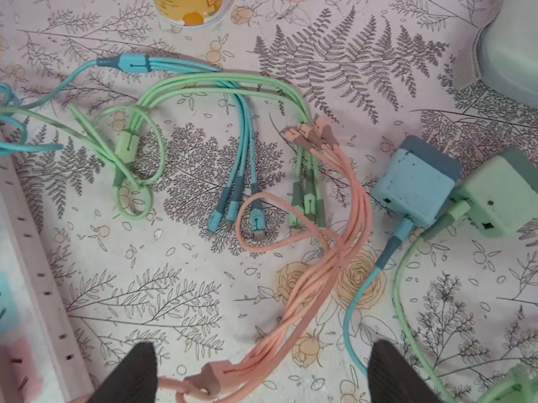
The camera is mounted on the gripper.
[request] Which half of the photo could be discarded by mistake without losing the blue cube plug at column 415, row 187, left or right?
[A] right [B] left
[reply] B
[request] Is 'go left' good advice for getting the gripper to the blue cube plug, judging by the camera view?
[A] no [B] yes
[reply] A
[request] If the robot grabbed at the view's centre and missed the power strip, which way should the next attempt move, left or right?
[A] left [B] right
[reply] A
